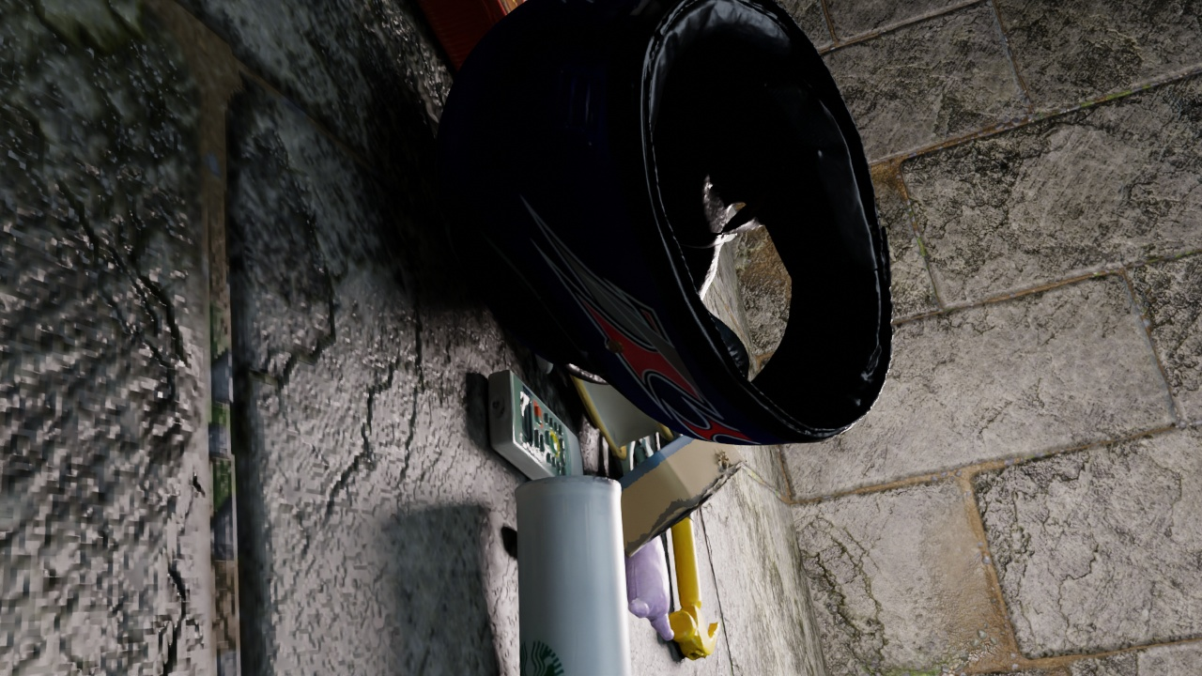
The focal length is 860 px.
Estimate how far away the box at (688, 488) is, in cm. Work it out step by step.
Edges: (622, 528), (736, 447)
Actual span ≈ 12.2 cm
Span in the image = sqrt((736 - 622)^2 + (528 - 447)^2) = 140 px
Depth = focal length * actual span / span in the image = 860 * 12.2 / 140 = 74.9 cm
